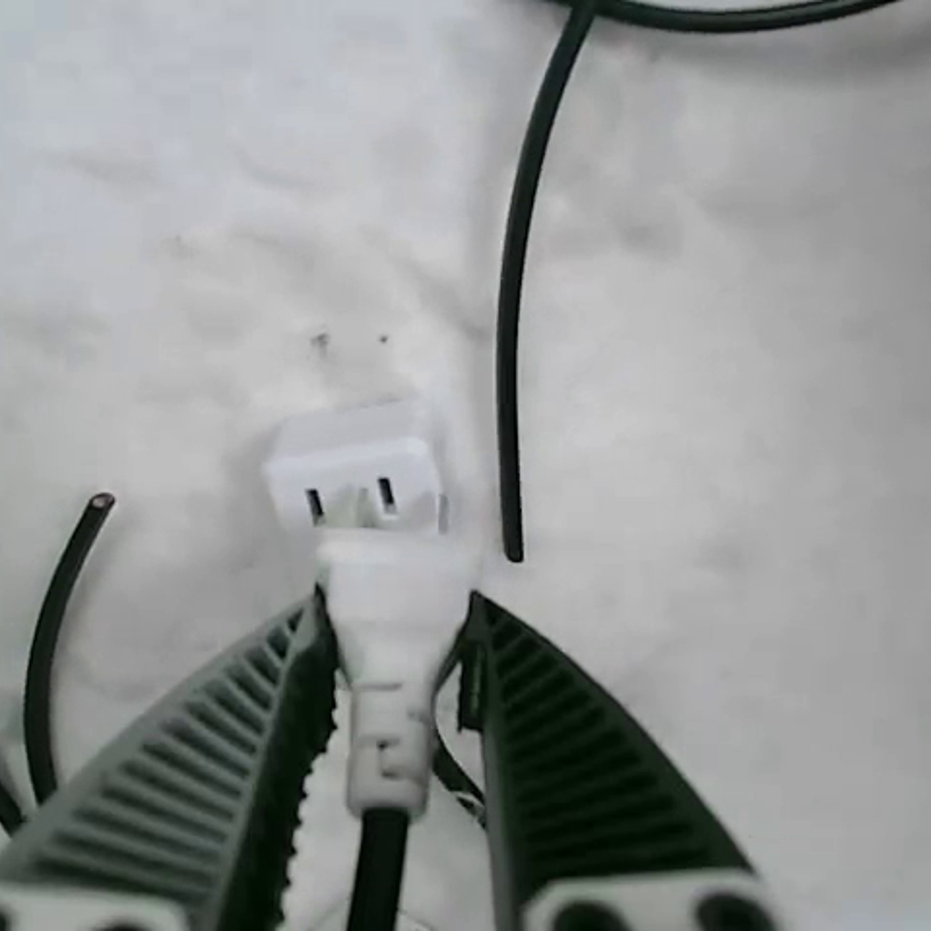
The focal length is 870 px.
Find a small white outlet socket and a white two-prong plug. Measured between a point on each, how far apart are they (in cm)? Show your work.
Small white outlet socket: at (353, 472), depth ≈ 16.0 cm
White two-prong plug: at (383, 584), depth ≈ 12.5 cm
Difference across the image ≈ 1.7 cm
Depth difference = 16.0 − 12.5 = 3.5 cm
Distance = √(difference across the image² + depth difference²) = √(1.7² + 3.5²) = 3.9 cm
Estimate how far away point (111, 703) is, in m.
0.197
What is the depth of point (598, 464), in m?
0.175
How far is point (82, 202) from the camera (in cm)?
15.5
